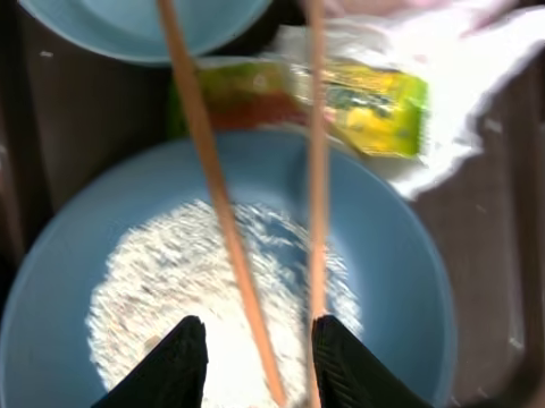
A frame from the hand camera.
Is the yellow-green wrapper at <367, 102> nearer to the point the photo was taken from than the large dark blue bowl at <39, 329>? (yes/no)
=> No
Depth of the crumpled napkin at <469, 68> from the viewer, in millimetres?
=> 187mm
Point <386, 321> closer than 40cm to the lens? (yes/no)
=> Yes
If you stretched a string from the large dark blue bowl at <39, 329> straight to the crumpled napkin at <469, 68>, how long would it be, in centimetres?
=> 23.7cm
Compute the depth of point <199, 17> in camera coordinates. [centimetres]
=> 19.0cm
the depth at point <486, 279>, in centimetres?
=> 24.5cm
